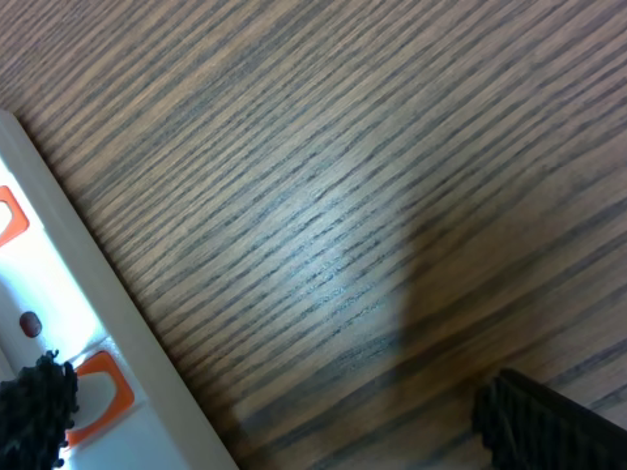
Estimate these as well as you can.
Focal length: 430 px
**Question:** Which one is farther, camera-wise: the surface at column 196, row 166 or the surface at column 81, row 380?
**Answer:** surface at column 196, row 166

**Question:** What is the true 3D distance from the surface at column 297, row 161 to the surface at column 145, row 112? [cm] A rough figure will do. Digits only.
**Answer:** 5

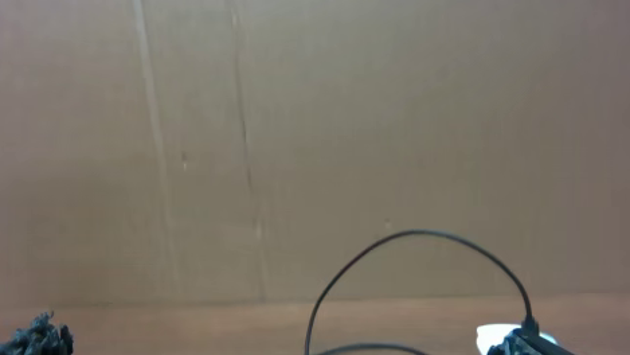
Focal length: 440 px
**Question:** Which one is farther, camera-wise: the surface at column 372, row 61 or the surface at column 497, row 327?
**Answer:** surface at column 372, row 61

**Question:** What is the true 3D distance from the surface at column 255, row 129 to the surface at column 478, row 252? [cm] A rough figure will do. Digits only.
**Answer:** 36

